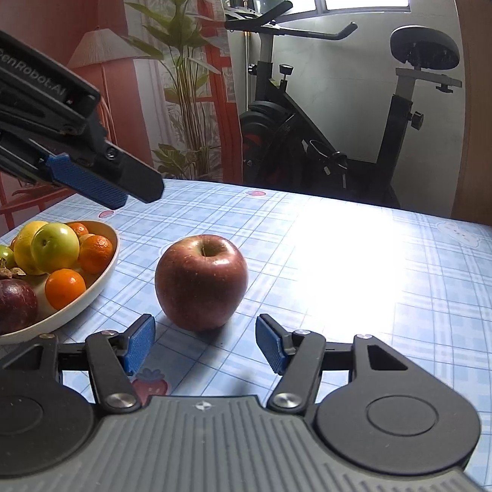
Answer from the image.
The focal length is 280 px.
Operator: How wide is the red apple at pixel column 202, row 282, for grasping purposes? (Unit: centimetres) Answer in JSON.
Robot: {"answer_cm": 5.9}
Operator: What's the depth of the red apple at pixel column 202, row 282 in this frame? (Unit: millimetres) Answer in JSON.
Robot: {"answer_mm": 164}
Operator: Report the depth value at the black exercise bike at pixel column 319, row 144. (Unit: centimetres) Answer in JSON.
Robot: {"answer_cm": 74.7}
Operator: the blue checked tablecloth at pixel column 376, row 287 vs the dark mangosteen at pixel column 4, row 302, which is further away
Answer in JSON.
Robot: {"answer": "blue checked tablecloth"}
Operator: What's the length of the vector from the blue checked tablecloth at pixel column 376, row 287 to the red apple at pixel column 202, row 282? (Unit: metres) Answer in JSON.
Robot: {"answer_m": 0.146}
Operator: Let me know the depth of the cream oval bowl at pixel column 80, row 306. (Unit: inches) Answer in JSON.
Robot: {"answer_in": 8.0}
